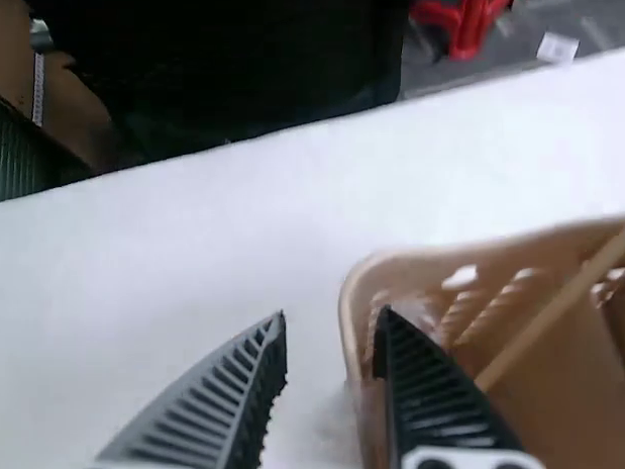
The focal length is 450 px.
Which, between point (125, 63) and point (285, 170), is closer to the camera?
point (285, 170)

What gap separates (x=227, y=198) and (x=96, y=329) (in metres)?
0.120

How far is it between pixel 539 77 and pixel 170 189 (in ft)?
0.958

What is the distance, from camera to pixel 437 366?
4.10 inches

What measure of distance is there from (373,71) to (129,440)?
0.640m

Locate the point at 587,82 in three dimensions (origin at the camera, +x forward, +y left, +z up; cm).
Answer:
(34.9, -20.9, 11.6)

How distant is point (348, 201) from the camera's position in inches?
12.49

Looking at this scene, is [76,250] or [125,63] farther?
[125,63]

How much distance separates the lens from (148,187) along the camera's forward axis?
333mm

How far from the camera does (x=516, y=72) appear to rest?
3.991ft

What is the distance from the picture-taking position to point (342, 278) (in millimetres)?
295

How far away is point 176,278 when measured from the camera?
301 mm

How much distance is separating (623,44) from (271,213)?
53.96 inches

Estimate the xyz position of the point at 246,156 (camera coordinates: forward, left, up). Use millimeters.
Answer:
(339, 49, 58)

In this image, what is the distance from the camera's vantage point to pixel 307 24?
52.7 cm

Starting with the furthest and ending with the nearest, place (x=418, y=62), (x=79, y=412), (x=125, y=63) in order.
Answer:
(x=418, y=62)
(x=125, y=63)
(x=79, y=412)

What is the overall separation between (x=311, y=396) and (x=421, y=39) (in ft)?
4.046

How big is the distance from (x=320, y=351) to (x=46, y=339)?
17.3 cm

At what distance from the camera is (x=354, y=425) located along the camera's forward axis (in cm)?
25.7

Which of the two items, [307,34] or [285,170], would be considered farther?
[307,34]

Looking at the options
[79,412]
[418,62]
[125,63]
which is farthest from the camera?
[418,62]

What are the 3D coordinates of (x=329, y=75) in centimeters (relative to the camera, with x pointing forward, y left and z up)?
(60.9, -2.3, 21.1)

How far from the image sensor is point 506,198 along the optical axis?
0.312 m
